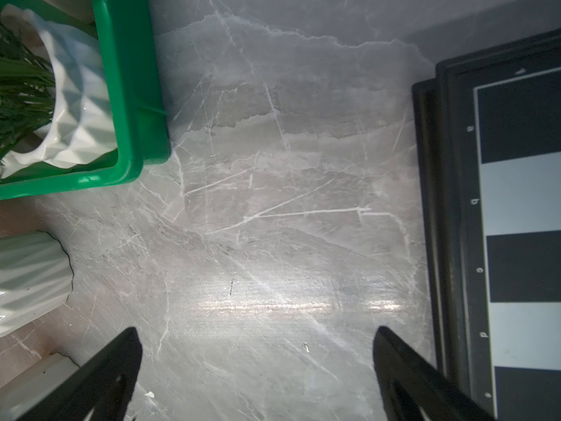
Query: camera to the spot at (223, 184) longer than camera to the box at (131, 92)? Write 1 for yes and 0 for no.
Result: 1
